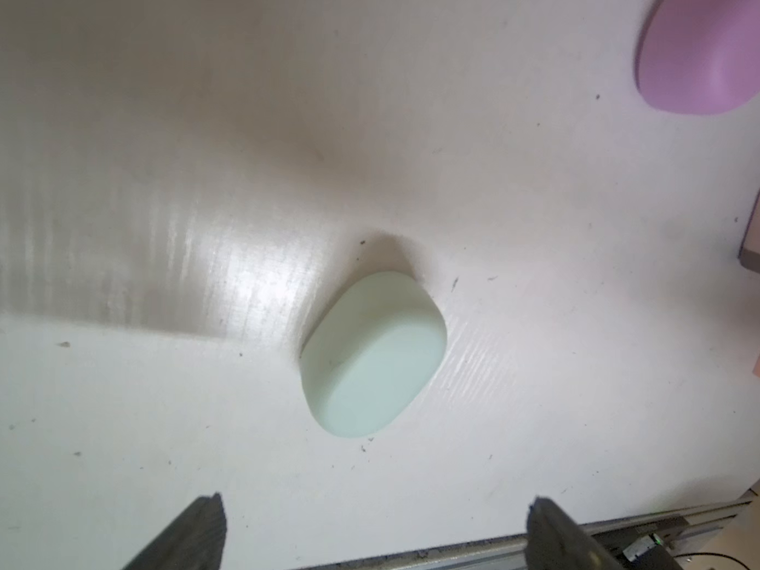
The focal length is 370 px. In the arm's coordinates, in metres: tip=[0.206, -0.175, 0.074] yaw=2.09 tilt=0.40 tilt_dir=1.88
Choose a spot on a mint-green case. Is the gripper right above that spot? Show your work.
Mint-green case: pixel (375, 355)
Where the gripper would land: (333, 411)
Offset right in the image ≈ 0.015 m
Offset up in the image ≈ 0.018 m
Image right, in the arm's axes = (cos(yaw), sin(yaw)) = (cos(2.09), sin(2.09)) = (-0.496, 0.868)
Image up, in the arm's axes = (-sin(yaw), cos(yaw)) = (-0.868, -0.496)
Move = offset right × image right + offset up × image up = 0.015 × (-0.496, 0.868) + 0.018 × (-0.868, -0.496) = (-0.023, 0.004) m
Goal = tip + move = (0.206, -0.175) + (-0.023, 0.004) = (0.183, -0.171) m
Length of the move = √((-0.023)² + 0.004²) = 0.023 m
Lined up (within 0.02 m)? 0.023 ≥ 0.02, so no
